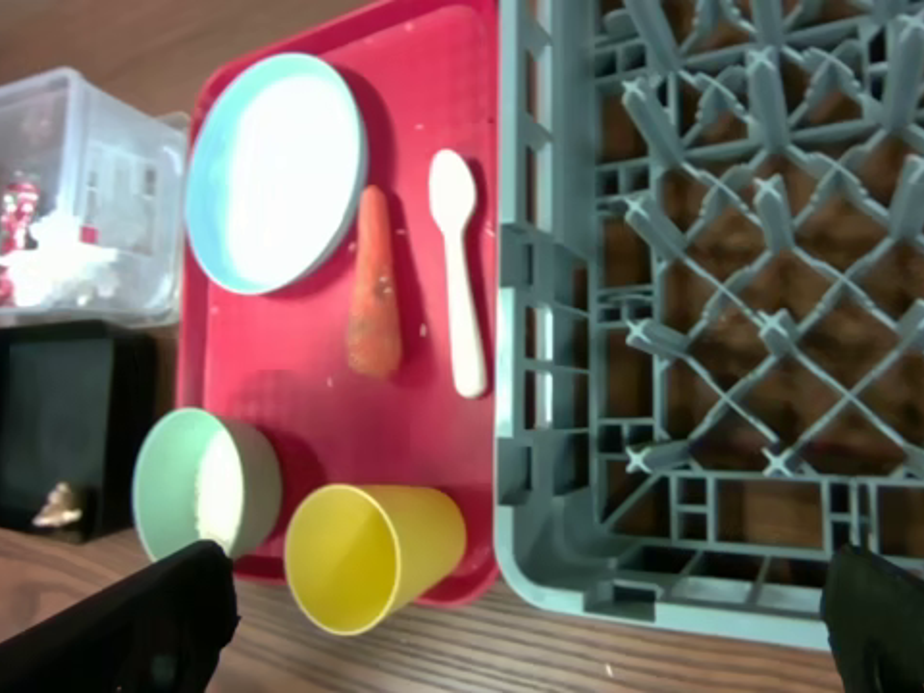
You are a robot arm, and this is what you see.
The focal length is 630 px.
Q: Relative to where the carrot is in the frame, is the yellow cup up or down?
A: down
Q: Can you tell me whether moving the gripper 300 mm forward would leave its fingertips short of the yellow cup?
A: No.
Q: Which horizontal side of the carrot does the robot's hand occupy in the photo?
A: right
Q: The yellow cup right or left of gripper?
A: left
